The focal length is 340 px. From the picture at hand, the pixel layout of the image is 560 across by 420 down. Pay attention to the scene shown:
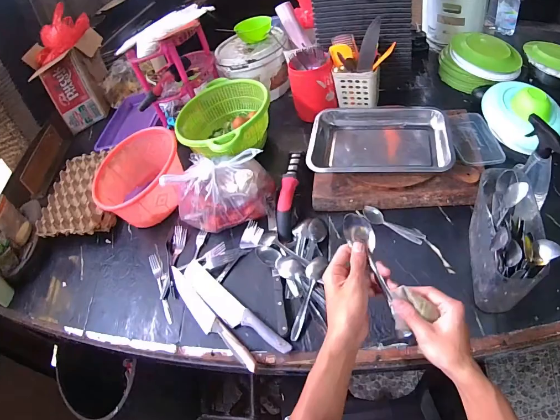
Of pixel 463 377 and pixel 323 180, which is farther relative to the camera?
pixel 323 180

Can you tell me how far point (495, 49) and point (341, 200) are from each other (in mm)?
669

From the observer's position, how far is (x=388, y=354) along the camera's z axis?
1.677ft

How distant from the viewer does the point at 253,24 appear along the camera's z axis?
882 millimetres

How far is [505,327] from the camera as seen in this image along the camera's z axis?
471 millimetres

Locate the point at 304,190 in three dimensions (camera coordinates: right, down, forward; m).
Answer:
(0.052, -0.043, 0.736)

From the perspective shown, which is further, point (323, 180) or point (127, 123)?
point (127, 123)

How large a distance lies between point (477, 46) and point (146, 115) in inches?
45.41

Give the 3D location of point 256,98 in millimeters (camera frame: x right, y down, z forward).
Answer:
(-73, -298, 887)

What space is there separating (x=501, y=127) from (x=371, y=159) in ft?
1.120

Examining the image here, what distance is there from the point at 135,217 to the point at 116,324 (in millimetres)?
252

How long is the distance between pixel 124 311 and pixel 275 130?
0.669 m

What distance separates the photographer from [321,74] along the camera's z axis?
0.797 meters

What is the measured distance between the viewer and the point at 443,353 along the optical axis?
351 mm

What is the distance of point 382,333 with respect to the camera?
21.05 inches

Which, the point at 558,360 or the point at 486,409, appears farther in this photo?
the point at 558,360

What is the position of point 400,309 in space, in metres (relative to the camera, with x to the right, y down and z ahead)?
(0.151, 0.131, 0.404)

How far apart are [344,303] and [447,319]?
0.431 feet

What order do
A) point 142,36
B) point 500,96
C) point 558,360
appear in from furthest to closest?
point 558,360
point 142,36
point 500,96

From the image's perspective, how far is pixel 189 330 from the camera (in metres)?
0.633

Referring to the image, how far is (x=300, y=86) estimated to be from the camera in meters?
0.825

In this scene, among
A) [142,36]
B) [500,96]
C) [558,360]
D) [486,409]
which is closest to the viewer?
[486,409]

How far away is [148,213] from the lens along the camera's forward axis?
0.766 meters
